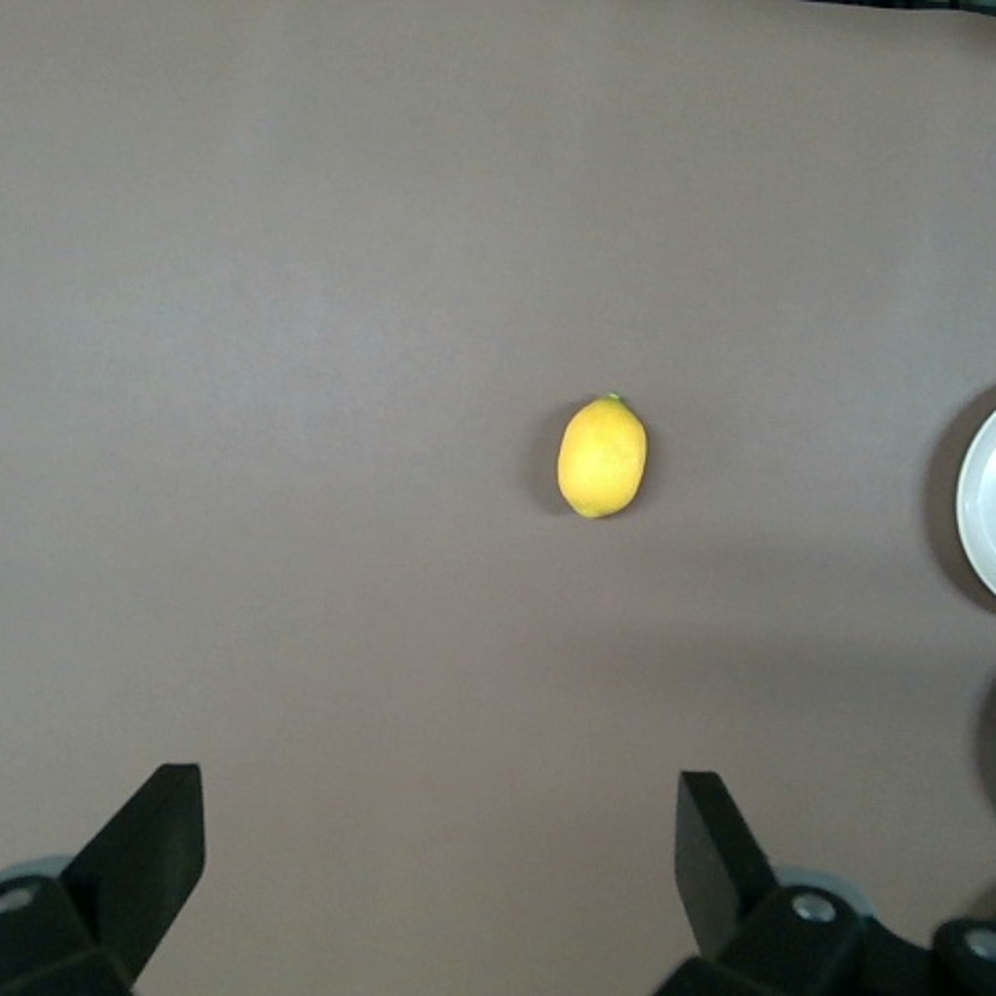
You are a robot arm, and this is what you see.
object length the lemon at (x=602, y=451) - 8.6 centimetres
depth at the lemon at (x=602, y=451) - 57.0 centimetres
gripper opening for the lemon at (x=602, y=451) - 6.1 centimetres
